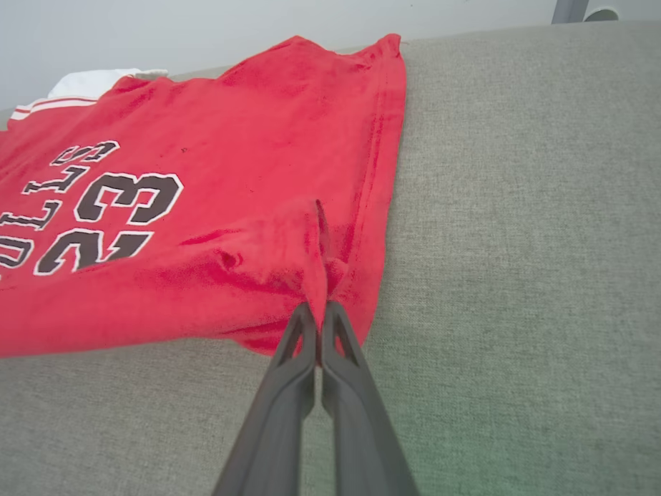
Measure how much further back the spot at pixel [242, 152] is relative to the spot at pixel [521, 211]. I need it in cm. Answer: Something like 6.3 centimetres.
the depth at the spot at pixel [601, 107] in cm? Answer: It's about 22.1 centimetres away.
How far back from the lens is the spot at pixel [411, 324] in cm? Answer: Close to 16.9 centimetres.
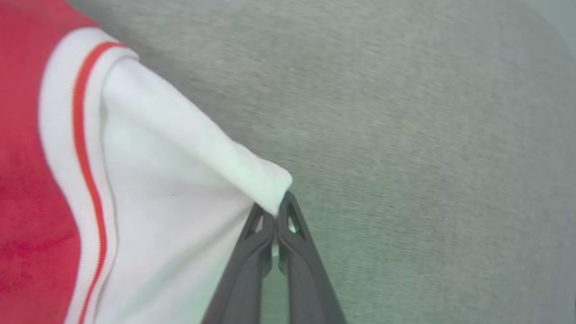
the depth at the spot at pixel [209, 54] in cm? Answer: It's about 15.3 centimetres away.
How far back from the lens is the spot at pixel [281, 22] in cm? Answer: Close to 17.0 centimetres.
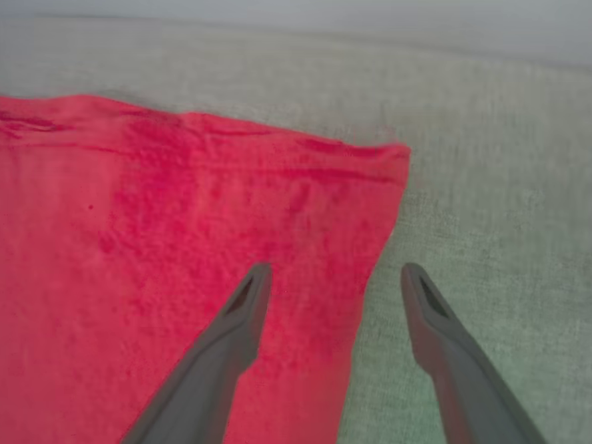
the depth at the spot at pixel [112, 272] in cm? Answer: It's about 19.8 centimetres away.
How far back from the lens is the spot at pixel [485, 219] in cm? Answer: Close to 16.3 centimetres.
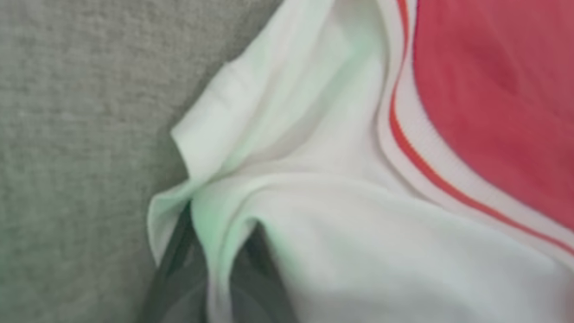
the depth at the spot at pixel [50, 79] in cm? Answer: It's about 5.6 centimetres away.
How far back from the lens is the spot at pixel [48, 302] in cm? Answer: Close to 6.0 centimetres.
